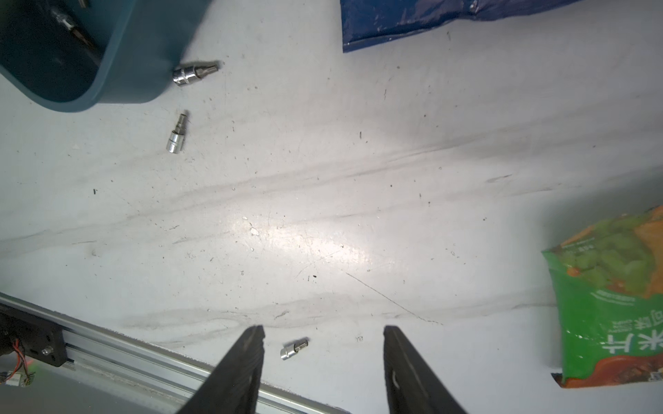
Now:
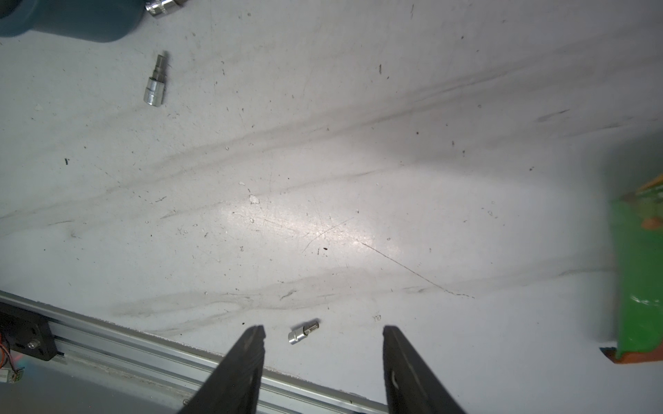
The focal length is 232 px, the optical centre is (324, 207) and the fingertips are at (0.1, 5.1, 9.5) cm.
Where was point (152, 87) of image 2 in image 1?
[174, 139]
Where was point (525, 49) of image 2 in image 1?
[475, 127]
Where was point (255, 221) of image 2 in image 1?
[254, 250]
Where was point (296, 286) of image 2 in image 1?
[288, 307]
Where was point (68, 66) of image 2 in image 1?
[104, 116]
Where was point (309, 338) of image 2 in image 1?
[299, 354]
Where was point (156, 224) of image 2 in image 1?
[168, 248]
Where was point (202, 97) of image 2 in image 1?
[214, 147]
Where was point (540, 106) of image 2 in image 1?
[489, 170]
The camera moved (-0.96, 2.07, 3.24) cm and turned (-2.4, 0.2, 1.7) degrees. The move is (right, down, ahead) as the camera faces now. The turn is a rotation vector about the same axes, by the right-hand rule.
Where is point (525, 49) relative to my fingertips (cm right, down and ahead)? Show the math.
Match in image 1: (475, 127)
Lens distortion: small
With the camera's turn undone = (475, 127) rotated by (2.4, -0.2, -1.7) degrees = (474, 112)
Parallax in y = 112 − 49 = 63 px
Pixels from centre = 112 − 207 = -95 px
Depth = (focal length × move down − pixels from centre × move ahead) / parallax = (232 × 2.07 − (-95) × 3.24) / 63 = (480.24 − (-307.8)) / 63 = 788.04 / 63 = 12.5 cm
Right of the camera ≈ 10.9 cm
Down from the camera ≈ -7.9 cm
From the fingertips = (right, down, depth) − fingertips = (10.9, -7.9, 12.5) − (0.1, 5.1, 9.5) = (10.8, -13.0, 3.0) cm
If I closed now, would that point be between the fingertips? no
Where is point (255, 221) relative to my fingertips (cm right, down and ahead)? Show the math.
Match in image 1: (254, 250)
Lens distortion: small, but non-square pixels can throw off triangulation
Depth by eye ≈ 19.8 cm
Right of the camera = (x − centre x) × depth / focal length = (255 − 324) × 19.8 / 232 = -5.9 cm
Down from the camera = (y − centre y) × depth / focal length = (221 − 207) × 19.8 / 232 = 1.2 cm
From the fingertips = (right, down, depth) − fingertips = (-5.9, 1.2, 19.8) − (0.1, 5.1, 9.5) = (-6.0, -3.9, 10.3) cm
If I closed now, would that point be between the fingertips? no
